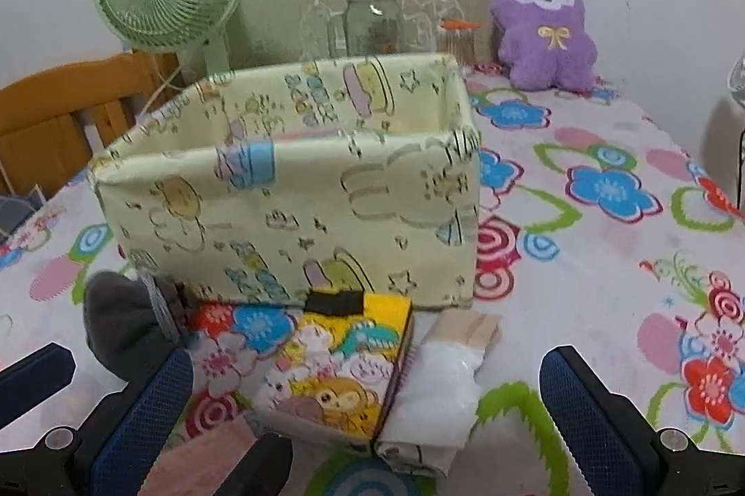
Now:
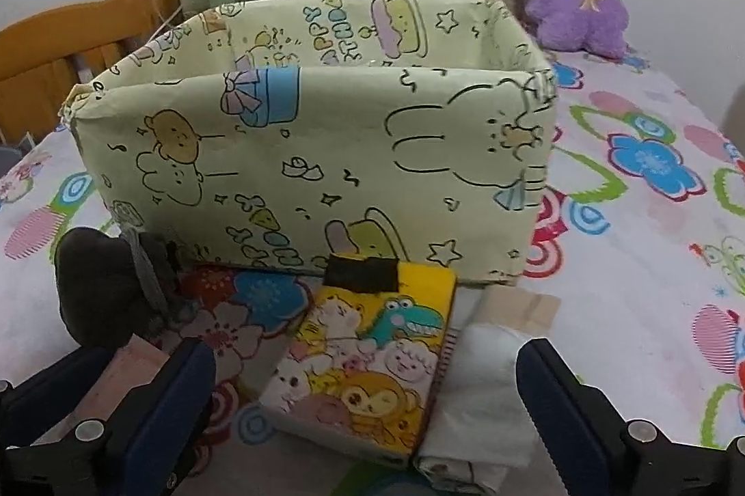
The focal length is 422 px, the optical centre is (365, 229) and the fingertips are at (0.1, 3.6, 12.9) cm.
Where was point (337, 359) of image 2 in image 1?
[313, 369]
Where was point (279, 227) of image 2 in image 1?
[267, 268]
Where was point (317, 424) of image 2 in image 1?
[296, 418]
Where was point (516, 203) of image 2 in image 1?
[455, 239]
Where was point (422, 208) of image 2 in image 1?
[379, 247]
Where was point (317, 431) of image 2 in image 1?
[297, 425]
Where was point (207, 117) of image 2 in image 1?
[205, 181]
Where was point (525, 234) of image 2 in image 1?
[468, 263]
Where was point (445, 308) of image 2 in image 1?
[401, 327]
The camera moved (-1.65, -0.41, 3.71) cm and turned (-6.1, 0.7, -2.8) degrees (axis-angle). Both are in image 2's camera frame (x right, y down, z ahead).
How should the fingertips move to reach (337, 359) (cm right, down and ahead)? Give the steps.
Same point in image 1: (313, 369)
Lens distortion: small
With the camera's turn undone = (313, 369) rotated by (6.1, -0.7, 2.8) degrees = (304, 318)
Parallax in y = 318 − 359 = -41 px
Pixels from centre = 318 − 229 = 89 px
Depth = (focal length × move down − pixels from centre × move ahead) / parallax = (422 × (-0.41) − 89 × 3.71) / (-41) = (-173.02 − 330.19) / (-41) = -503.21 / (-41) = 12.3 cm
Right of the camera = (x − centre x) × depth / focal length = (337 − 365) × 12.3 / 422 = -0.8 cm
Down from the camera = (y − centre y) × depth / focal length = (359 − 229) × 12.3 / 422 = 3.8 cm
Offset = (right, down, depth) − fingertips = (-0.8, 3.8, 12.3) − (0.1, 3.6, 12.9) = (-0.9, 0.2, -0.6) cm
Would closing now pinch that exact spot? yes
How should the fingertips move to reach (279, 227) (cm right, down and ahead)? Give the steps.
Same point in image 1: (267, 268)
Lens distortion: small
With the camera's turn undone = (267, 268) rotated by (6.1, -0.7, 2.8) degrees = (261, 218)
Parallax in x = 261 − 279 = -18 px
Pixels from centre = 261 − 365 = -104 px
Depth = (focal length × move right − pixels from centre × move ahead) / parallax = (422 × (-1.65) − (-104) × 3.71) / (-18) = (-696.3 − (-385.84)) / (-18) = -310.46 / (-18) = 17.2 cm
Right of the camera = (x − centre x) × depth / focal length = (279 − 365) × 17.2 / 422 = -3.5 cm
Down from the camera = (y − centre y) × depth / focal length = (227 − 229) × 17.2 / 422 = -0.1 cm
Offset = (right, down, depth) − fingertips = (-3.5, -0.1, 17.2) − (0.1, 3.6, 12.9) = (-3.6, -3.7, 4.3) cm
Would closing now pinch that exact spot? no
